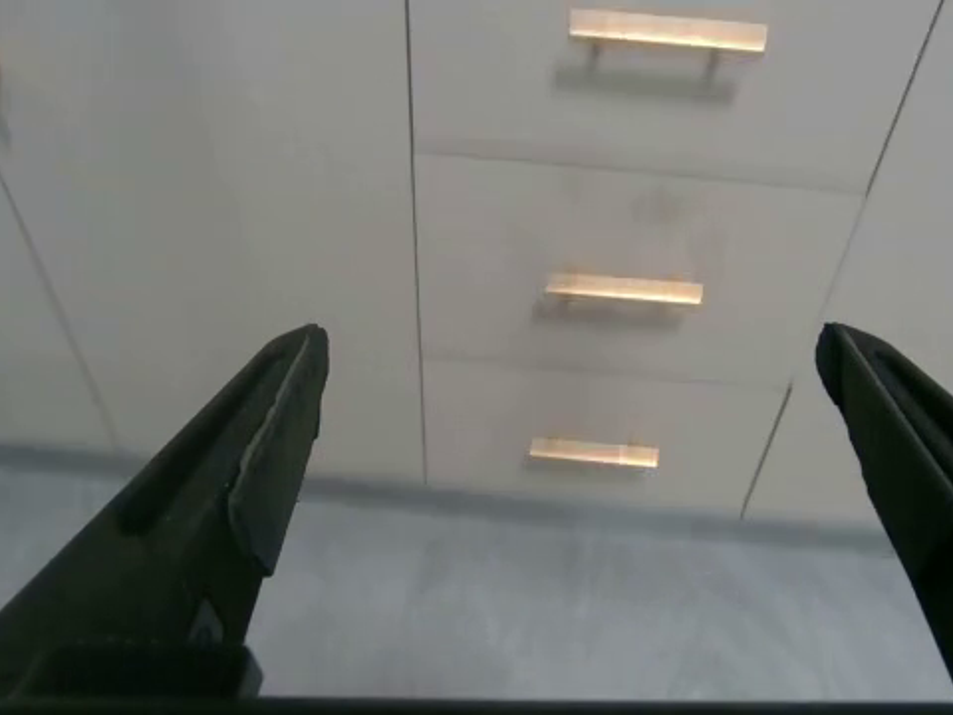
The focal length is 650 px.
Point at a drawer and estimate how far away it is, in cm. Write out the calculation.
Pixel: (773, 120)
Endpoints: (413, 96), (900, 96)
Size in the image = 900 - 413 = 487 px
True size ≈ 41.2 cm
Depth = focal length * true size / size in the image = 650 * 41.2 / 487 = 55.0 cm
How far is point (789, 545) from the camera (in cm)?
88.4
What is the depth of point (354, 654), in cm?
72.8
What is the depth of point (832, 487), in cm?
84.2
